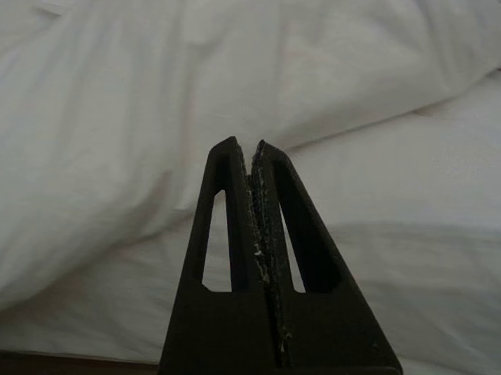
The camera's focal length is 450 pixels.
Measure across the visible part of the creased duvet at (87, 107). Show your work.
Actual span ≈ 23.3 cm
Edges: (47, 26), (151, 234)
Span in the image = √((151 − 47)² + (234 − 26)²) = 233 px
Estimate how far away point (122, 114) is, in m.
0.390
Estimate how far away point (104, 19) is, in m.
0.431
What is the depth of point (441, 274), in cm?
42.0
